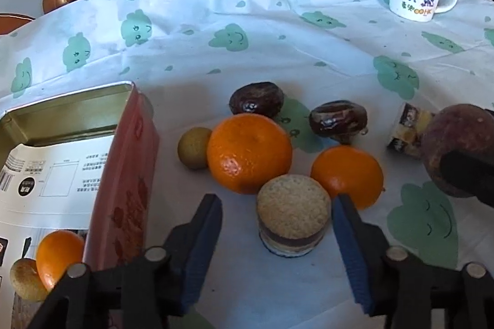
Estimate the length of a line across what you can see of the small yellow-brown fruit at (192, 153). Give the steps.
Actual span ≈ 2.7 cm
Edge pixels: (191, 170), (195, 126)
Apparent span = √((195 − 191)² + (170 − 126)²) = 44 px
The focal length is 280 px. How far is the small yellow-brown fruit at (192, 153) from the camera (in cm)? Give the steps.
Depth = focal length × actual span ÷ apparent span = 280 × 2.7 ÷ 44 = 17.2 cm
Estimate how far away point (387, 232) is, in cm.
13.8
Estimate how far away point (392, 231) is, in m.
0.138
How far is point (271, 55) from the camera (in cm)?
27.3
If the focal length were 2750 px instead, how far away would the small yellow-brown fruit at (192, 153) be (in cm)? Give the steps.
Depth = focal length × actual span ÷ apparent span = 2750 × 2.7 ÷ 44 = 168.8 cm
